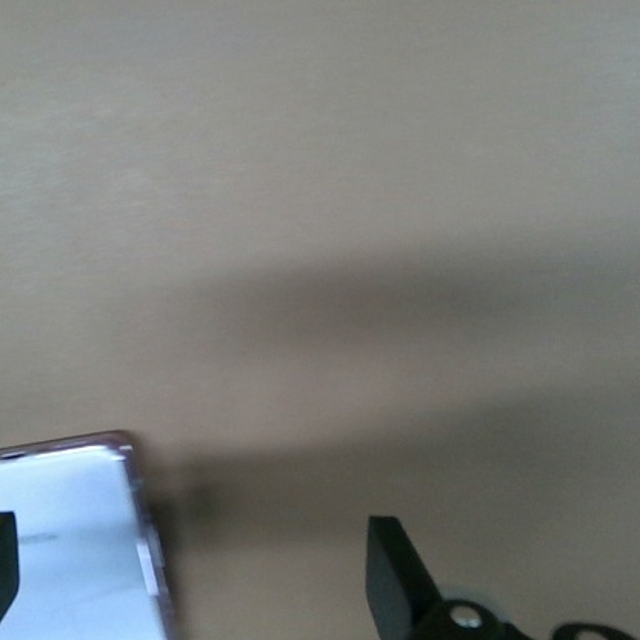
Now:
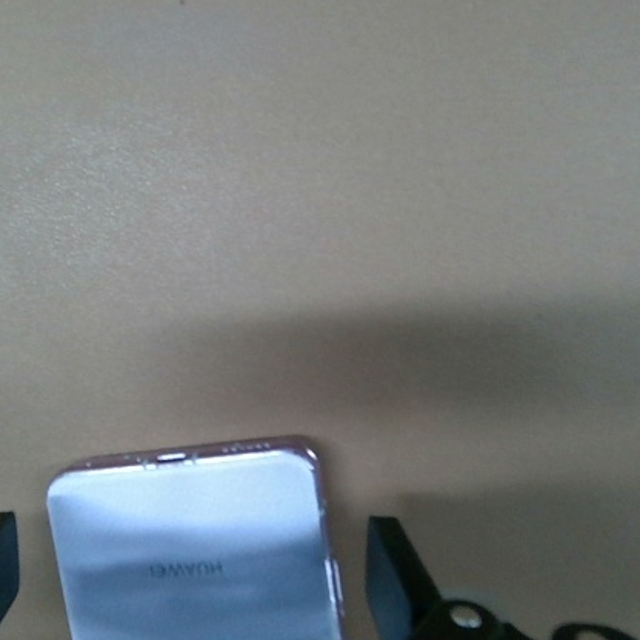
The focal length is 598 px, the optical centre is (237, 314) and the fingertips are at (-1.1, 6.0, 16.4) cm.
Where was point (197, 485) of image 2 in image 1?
[31, 476]
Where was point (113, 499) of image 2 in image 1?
out of view
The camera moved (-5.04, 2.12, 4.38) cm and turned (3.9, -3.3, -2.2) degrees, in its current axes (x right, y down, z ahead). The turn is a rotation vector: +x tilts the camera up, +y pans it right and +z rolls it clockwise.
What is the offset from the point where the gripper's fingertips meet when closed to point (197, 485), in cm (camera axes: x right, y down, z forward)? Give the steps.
In image 1: (31, 476)
Lens distortion: small
With the camera's turn undone = (31, 476) rotated by (-3.9, 3.3, 2.2) degrees = (58, 510)
Shift in x = 58 - 197 = -139 px
Pixels from centre = 58 - 237 = -179 px
Depth = (focal length · move right - pixels from centre · move ahead) / shift = (598 · (-5.04) - (-179) · 4.38) / (-139) = (-3013.92 - (-784.02)) / (-139) = -2229.9 / (-139) = 16.0 cm
Right of the camera = (x - centre x) · depth / focal length = (197 - 237) · 16.0 / 598 = -1.1 cm
Down from the camera = (y - centre y) · depth / focal length = (485 - 314) · 16.0 / 598 = 4.6 cm
Offset = (right, down, depth) - fingertips = (-1.1, 4.6, 16.0) - (-1.1, 6.0, 16.4) = (0.0, -1.4, -0.4) cm
Would the fingertips close on that exact spot? maybe
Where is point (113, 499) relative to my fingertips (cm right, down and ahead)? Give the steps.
In image 1: out of view, so can't triangulate
Estimated depth ≈ 16.2 cm
Right of the camera = (x - centre x) · depth / focal length = (113 - 237) · 16.2 / 598 = -3.4 cm
Down from the camera = (y - centre y) · depth / focal length = (499 - 314) · 16.2 / 598 = 5.0 cm
Offset = (right, down, depth) - fingertips = (-3.4, 5.0, 16.2) - (-1.1, 6.0, 16.4) = (-2.3, -1.0, -0.2) cm
Would the fingertips close on that exact spot? maybe
